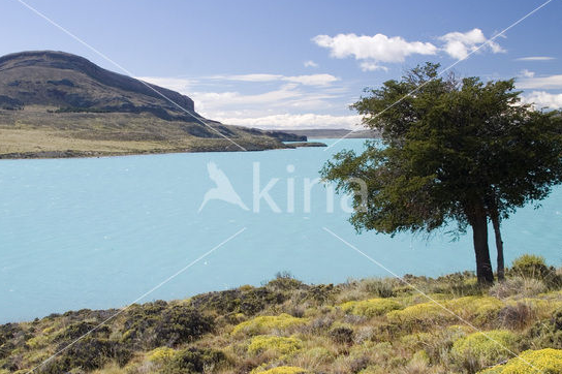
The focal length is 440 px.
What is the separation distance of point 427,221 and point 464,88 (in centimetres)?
423

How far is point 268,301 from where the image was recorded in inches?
573

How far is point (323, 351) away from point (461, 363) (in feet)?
8.23

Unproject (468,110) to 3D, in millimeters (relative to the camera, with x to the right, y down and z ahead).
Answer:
(5441, -2231, 12803)

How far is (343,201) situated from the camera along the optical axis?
52549 millimetres

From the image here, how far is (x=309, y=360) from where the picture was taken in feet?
24.8

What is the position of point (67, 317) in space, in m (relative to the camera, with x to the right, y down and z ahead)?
(-7.50, 4.60, 15.62)

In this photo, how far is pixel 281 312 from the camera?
12.7 metres

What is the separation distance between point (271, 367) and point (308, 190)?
164 feet

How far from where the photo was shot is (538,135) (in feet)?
39.6

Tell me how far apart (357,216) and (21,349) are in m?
10.7

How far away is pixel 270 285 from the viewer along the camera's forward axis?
17284 mm

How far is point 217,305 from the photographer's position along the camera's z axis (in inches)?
564

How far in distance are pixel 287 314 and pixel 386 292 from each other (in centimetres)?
371

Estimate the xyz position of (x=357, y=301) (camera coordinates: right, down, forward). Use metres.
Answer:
(2.20, 3.26, 12.60)

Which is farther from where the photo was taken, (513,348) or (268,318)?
(268,318)

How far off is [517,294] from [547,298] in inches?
32.9

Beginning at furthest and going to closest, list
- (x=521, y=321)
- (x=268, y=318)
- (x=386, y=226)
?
(x=386, y=226) → (x=268, y=318) → (x=521, y=321)

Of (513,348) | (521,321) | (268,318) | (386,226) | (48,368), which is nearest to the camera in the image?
(513,348)

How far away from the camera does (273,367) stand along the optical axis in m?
7.26

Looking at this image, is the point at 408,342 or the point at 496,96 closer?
the point at 408,342

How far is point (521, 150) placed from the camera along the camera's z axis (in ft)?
39.4
